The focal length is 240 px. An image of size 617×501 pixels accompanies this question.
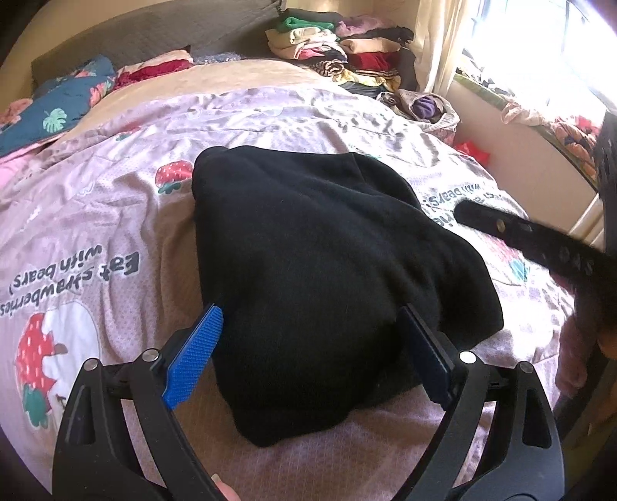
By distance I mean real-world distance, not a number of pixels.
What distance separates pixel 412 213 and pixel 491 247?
0.177 meters

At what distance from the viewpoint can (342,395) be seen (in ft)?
0.321

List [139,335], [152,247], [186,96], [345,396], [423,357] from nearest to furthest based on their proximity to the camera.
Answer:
[423,357] → [345,396] → [139,335] → [152,247] → [186,96]

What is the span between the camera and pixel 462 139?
50.28 inches

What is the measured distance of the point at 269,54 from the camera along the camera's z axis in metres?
1.307

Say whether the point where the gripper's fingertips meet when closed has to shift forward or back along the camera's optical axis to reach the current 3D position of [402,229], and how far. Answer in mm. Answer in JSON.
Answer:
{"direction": "forward", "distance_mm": 29}

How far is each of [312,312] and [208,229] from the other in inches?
3.41

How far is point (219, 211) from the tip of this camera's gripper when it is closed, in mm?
84

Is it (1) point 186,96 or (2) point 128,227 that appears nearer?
(2) point 128,227

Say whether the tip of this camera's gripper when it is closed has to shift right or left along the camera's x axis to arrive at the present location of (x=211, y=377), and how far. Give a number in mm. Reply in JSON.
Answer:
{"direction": "left", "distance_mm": 61}

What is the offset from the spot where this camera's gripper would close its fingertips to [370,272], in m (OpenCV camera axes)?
(0.036, -0.019, 0.001)

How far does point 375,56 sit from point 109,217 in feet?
5.638

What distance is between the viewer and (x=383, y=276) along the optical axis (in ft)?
0.433

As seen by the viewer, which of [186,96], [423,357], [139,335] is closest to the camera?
[423,357]

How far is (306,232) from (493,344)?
19.2 cm

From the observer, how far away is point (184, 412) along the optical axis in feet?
0.349

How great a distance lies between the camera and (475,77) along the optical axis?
1.077m

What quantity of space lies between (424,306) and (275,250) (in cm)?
9.3

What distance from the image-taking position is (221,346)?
0.338 feet

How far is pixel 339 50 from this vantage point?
1.112 meters

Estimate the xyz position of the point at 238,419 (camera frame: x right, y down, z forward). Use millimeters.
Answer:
(-36, 89, 94)

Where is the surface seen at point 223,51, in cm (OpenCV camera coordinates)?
(-61.4, -139.9, 120.5)

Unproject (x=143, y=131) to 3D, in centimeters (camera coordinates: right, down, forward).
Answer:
(-31.9, -22.0, 33.9)

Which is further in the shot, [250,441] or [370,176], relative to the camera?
[370,176]

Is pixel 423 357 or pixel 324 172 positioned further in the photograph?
pixel 324 172

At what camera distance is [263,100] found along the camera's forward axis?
0.457 metres
